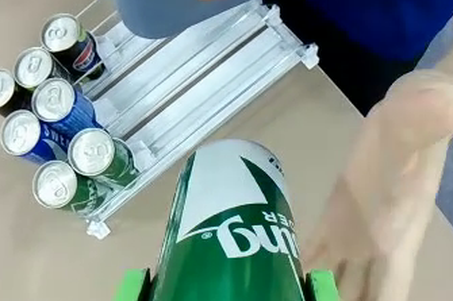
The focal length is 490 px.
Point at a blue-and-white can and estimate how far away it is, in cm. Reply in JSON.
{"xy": [64, 108], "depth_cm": 51.8}
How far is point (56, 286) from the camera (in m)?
0.626
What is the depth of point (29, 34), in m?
0.696
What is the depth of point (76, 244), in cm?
63.3
